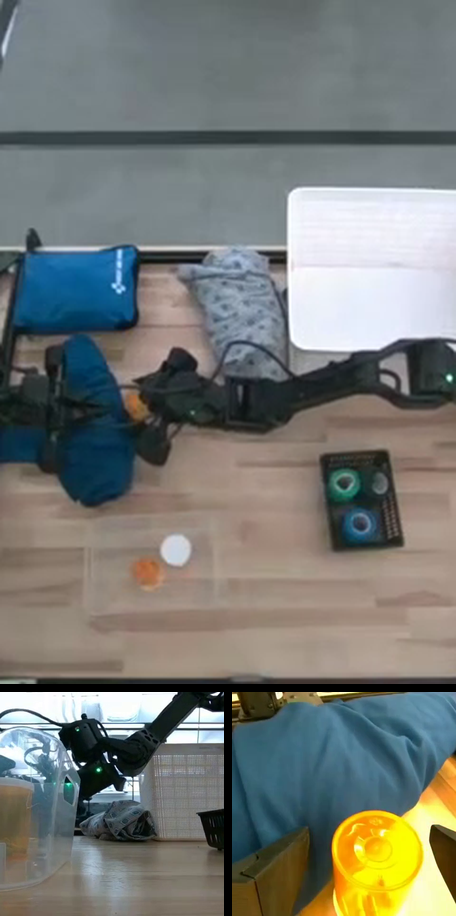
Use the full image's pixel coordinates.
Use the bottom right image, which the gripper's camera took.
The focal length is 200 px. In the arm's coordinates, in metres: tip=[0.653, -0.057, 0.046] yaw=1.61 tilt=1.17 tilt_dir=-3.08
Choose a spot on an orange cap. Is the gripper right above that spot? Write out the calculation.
Orange cap: at (376, 847)
Going straight down, the gripper lands at: (375, 838)
Gap right in the image ~ -0.001 m
Gap up in the image ~ -0.013 m
Image right, in the arm's axes = (cos(yaw), sin(yaw)) = (cos(1.61), sin(1.61)) = (-0.039, 0.999)
Image up, in the arm's axes = (-sin(yaw), cos(yaw)) = (-0.999, -0.039)
Move = gap right * image right + gap up * image up = -0.001 * (-0.039, 0.999) + (-0.013) * (-0.999, -0.039) = (0.013, 0.000) m
New position = tip + move = (0.653, -0.057) + (0.013, 0.000) = (0.666, -0.057) m
Length of the move = sqrt(0.013**2 + 0.000**2) = 0.013 m
Lined up (within 0.02 m)? 0.013 < 0.02, so yes
